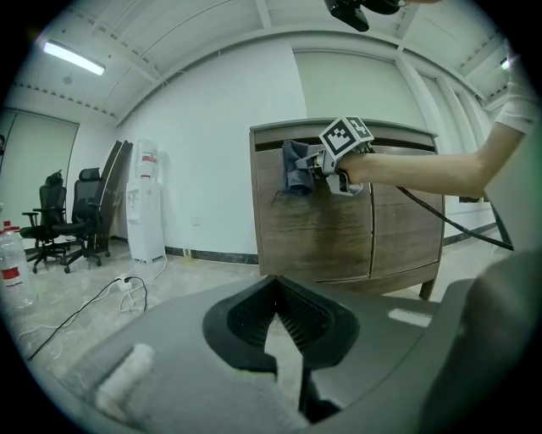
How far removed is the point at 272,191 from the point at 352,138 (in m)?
0.260

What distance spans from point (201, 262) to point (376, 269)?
1233mm

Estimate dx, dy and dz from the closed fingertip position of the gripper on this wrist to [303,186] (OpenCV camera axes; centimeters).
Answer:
(7.8, -13.1, 23.1)

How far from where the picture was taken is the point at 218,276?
795 mm

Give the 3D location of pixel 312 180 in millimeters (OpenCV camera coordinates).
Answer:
(113, -96, 342)

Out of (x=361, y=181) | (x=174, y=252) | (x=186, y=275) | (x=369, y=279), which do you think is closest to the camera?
(x=361, y=181)

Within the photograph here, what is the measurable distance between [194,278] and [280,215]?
0.802 meters

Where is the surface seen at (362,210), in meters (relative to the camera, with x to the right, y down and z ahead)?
(0.281, -0.011, 0.348)

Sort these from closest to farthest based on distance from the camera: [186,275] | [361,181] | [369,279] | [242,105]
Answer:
[361,181] < [369,279] < [186,275] < [242,105]

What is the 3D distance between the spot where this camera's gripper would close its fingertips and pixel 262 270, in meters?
0.337

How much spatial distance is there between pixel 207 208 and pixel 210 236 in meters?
0.247

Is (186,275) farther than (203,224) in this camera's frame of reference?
No

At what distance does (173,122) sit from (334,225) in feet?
6.213

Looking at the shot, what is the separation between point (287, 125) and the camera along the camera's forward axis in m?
0.367

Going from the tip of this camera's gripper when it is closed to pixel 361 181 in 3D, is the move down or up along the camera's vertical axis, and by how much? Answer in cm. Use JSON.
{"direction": "up", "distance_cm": 12.3}

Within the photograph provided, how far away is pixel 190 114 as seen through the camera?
102.7 cm

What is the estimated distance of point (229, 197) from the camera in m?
0.993

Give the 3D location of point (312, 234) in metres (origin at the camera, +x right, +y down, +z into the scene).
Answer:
(0.125, 0.062, 0.380)

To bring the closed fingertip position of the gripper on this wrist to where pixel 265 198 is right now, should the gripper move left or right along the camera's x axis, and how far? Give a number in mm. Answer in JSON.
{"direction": "left", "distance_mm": 30}

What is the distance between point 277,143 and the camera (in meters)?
0.382

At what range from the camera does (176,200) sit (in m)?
1.099

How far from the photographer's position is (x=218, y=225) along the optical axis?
1.028 meters

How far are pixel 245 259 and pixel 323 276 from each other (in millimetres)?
755

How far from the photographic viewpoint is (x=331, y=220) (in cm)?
36.9

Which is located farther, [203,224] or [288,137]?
[203,224]

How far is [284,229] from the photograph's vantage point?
1.292 feet

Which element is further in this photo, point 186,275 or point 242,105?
point 242,105
